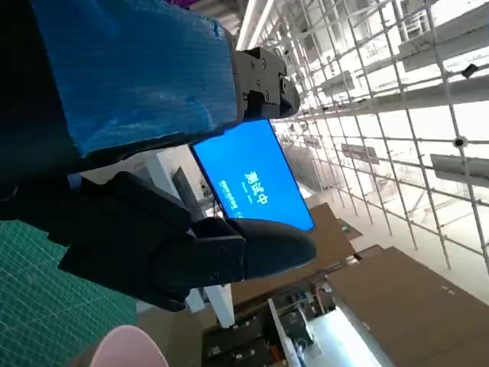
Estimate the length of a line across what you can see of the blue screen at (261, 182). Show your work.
True size ≈ 33.5 cm
Edges: (219, 202), (290, 170)
Apparent size = √((290 - 219)² + (202 - 170)²) = 78 px
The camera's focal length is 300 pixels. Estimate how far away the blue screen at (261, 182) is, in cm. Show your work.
Depth = focal length × true size / apparent size = 300 × 33.5 / 78 = 128.8 cm
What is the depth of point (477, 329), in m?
2.262
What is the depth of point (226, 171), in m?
1.257
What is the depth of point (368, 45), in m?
3.347
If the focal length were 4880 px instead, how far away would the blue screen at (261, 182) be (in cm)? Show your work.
Depth = focal length × true size / apparent size = 4880 × 33.5 / 78 = 2095.9 cm
